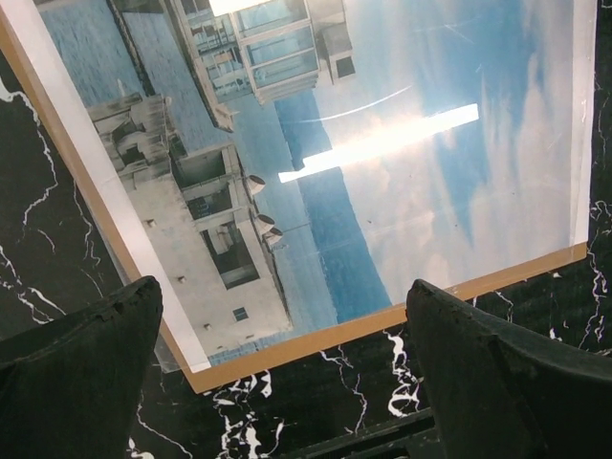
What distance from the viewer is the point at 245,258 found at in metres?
0.260

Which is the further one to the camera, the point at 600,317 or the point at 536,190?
the point at 600,317

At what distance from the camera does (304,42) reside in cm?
21.6

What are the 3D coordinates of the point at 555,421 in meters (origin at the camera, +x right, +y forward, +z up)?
(0.040, 0.067, -0.031)

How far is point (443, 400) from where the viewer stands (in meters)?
0.115

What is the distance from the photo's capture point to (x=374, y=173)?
253 millimetres

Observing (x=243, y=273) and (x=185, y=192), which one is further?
(x=243, y=273)

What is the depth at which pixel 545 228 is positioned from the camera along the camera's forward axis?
11.53 inches

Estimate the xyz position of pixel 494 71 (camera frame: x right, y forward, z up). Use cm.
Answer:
(10.8, 24.2, 9.1)

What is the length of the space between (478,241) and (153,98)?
225 millimetres

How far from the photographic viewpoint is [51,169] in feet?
0.722

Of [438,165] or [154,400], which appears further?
[154,400]

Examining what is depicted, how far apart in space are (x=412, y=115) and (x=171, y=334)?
205 mm

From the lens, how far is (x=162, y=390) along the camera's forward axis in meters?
0.295

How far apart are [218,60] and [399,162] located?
11.9 cm

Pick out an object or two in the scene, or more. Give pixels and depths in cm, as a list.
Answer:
- brown backing board (485, 279): 30.2 cm

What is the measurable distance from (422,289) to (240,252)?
147 mm

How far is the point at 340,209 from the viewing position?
25.9cm
